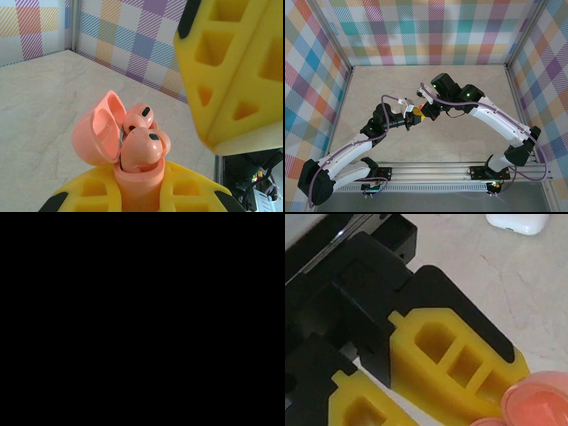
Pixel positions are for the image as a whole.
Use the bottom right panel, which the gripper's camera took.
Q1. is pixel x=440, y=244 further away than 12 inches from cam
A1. Yep

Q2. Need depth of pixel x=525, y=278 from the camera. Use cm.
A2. About 41 centimeters.

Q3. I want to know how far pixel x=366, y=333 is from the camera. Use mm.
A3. Looks like 124 millimeters.

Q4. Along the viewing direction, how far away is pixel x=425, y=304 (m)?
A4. 0.12 meters.

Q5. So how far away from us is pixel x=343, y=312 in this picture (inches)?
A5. Estimated at 5 inches.

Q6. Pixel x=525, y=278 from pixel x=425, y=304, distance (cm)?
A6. About 31 centimeters, straight-line.

